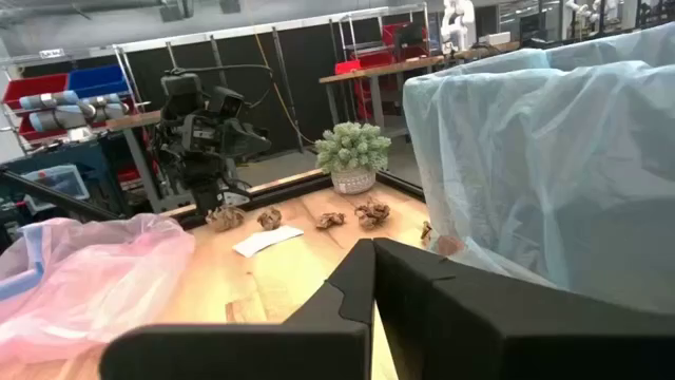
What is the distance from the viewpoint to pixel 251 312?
41.0 centimetres

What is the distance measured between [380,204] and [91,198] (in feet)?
8.31

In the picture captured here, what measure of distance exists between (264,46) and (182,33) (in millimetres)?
906

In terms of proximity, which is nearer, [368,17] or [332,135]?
[332,135]

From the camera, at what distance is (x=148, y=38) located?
3.76 m

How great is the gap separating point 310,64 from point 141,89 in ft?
6.26

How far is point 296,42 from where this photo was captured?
3.94 metres

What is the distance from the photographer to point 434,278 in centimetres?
6.6

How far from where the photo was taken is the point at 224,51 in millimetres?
3873

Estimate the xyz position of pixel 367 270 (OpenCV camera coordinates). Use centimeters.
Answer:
(0.7, 1.9, 8.1)

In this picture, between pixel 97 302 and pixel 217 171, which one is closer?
pixel 97 302

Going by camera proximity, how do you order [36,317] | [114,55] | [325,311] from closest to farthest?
[325,311], [36,317], [114,55]

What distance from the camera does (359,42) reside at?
401.4 cm

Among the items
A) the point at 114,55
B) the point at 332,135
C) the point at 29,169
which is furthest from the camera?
the point at 114,55

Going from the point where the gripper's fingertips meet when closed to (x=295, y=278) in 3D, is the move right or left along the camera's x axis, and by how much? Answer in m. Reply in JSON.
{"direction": "left", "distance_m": 0.069}

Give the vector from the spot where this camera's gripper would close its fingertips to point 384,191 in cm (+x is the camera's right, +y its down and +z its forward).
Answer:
(8.3, -1.9, 59.5)

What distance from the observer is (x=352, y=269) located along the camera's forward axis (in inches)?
3.22

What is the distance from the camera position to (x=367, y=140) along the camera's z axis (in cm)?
68.7

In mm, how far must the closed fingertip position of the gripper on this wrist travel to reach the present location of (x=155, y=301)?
417

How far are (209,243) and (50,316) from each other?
0.24m

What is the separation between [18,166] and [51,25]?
2.39 meters

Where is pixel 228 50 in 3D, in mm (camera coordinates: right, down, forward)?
(-1263, -1618, 3878)

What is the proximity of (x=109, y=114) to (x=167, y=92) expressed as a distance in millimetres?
2475

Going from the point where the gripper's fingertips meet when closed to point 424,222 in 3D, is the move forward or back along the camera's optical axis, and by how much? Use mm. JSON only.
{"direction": "forward", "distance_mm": 438}

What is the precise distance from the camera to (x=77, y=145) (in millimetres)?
2213

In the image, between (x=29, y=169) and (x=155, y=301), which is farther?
(x=29, y=169)

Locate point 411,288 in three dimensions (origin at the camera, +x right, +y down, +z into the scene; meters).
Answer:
(0.016, 0.021, 0.072)
